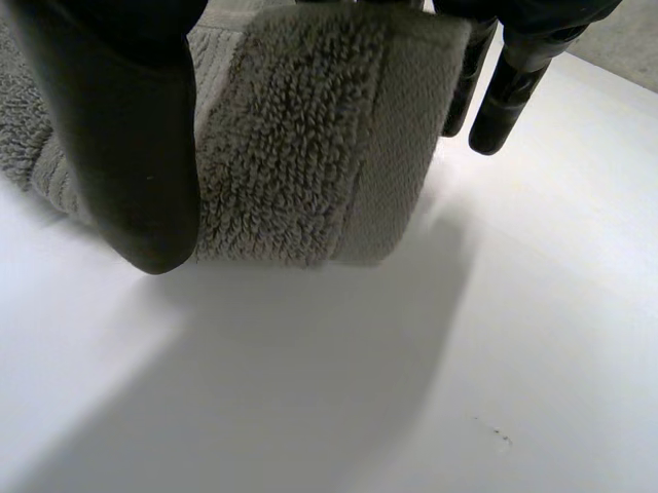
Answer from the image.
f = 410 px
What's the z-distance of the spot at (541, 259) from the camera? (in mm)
206 mm
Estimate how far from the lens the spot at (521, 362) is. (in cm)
16.9 cm
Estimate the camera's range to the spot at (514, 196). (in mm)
229 mm
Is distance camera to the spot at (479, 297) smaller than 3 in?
no
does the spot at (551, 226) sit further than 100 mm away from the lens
yes
